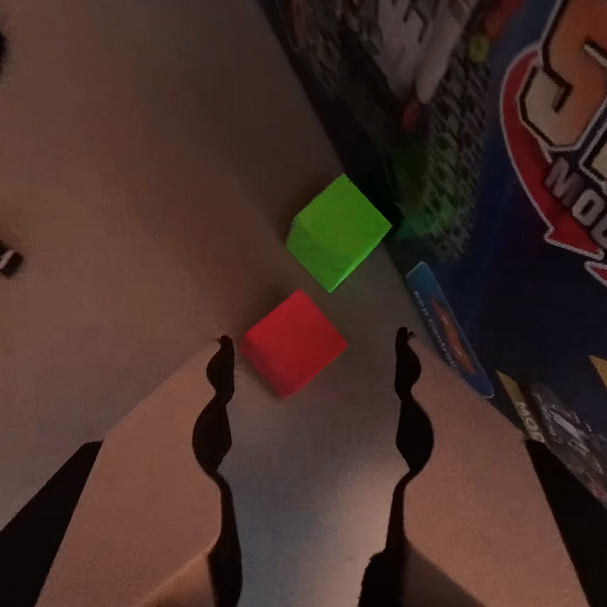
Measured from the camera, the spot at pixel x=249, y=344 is 15.3 centimetres away.
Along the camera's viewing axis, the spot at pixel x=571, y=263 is 10.0 centimetres out.
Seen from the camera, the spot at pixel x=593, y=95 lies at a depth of 8.3 centimetres.
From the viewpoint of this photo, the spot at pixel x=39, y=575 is 6.2 centimetres away.
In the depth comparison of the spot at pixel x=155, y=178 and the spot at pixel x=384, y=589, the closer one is the spot at pixel x=384, y=589.
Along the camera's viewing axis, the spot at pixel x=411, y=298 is 18.9 centimetres out.
